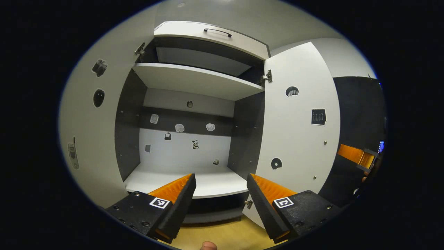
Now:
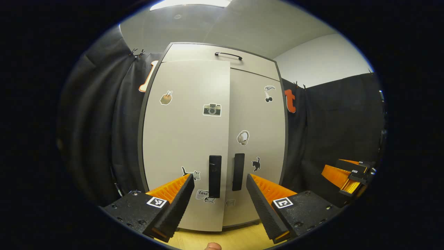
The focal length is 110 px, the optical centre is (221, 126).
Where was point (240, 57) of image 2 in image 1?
[229, 34]
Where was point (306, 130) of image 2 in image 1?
hidden
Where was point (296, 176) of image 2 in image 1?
hidden
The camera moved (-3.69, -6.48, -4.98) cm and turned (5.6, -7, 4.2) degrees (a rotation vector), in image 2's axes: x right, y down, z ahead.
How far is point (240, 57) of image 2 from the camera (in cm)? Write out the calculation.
Match in image 1: (229, 34)
Lens distortion: too large to triangulate
Depth ~ 37.9 cm
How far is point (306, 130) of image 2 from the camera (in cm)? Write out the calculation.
Match in image 1: hidden, so can't triangulate
Depth ~ 84.5 cm
